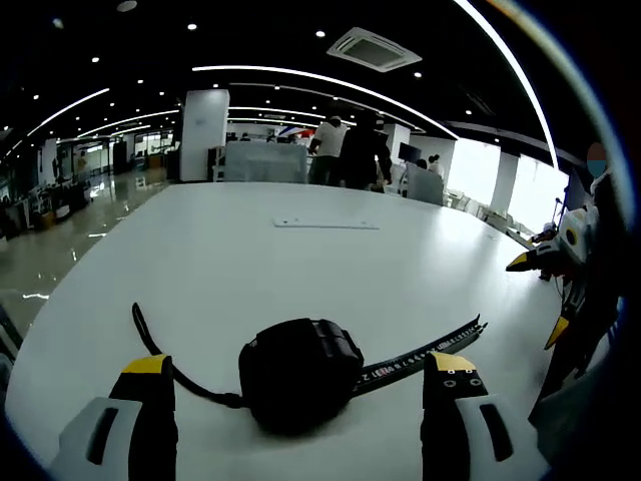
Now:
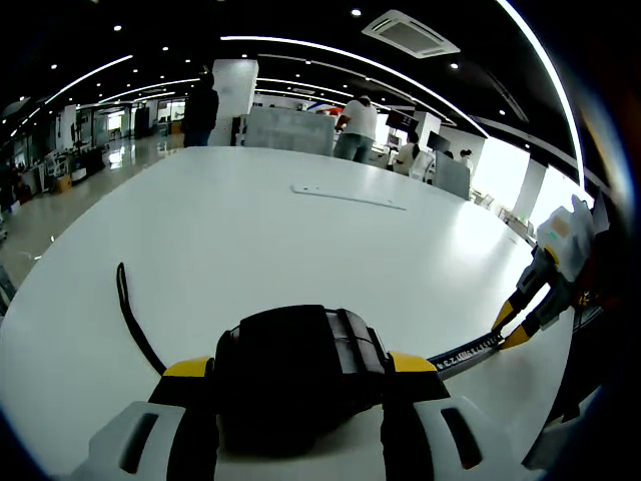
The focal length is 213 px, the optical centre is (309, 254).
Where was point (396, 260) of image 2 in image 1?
[377, 276]
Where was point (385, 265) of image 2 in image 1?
[367, 282]
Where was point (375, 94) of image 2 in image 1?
[344, 112]
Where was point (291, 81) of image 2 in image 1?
[262, 108]
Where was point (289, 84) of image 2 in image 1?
[261, 111]
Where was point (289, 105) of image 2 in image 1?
[262, 132]
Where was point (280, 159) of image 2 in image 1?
[261, 192]
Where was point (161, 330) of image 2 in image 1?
[183, 359]
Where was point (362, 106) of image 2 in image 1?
[333, 128]
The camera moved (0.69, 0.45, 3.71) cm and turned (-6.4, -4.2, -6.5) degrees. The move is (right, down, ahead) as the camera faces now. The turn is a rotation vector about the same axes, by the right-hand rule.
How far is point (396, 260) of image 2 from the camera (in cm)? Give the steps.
Same point in image 1: (377, 276)
Lens distortion: small
With the camera's turn undone = (377, 276) rotated by (6.4, 4.2, 6.5) degrees = (392, 261)
Disparity in x = 392 - 396 = -4 px, too small to triangulate
Depth by eye ≈ 28.5 cm
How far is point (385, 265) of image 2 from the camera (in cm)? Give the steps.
Same point in image 1: (367, 282)
Lens distortion: small
With the camera's turn undone = (367, 282) rotated by (6.4, 4.2, 6.5) degrees = (381, 266)
Disparity in x = 381 - 385 = -4 px, too small to triangulate
Depth by eye ≈ 26.9 cm
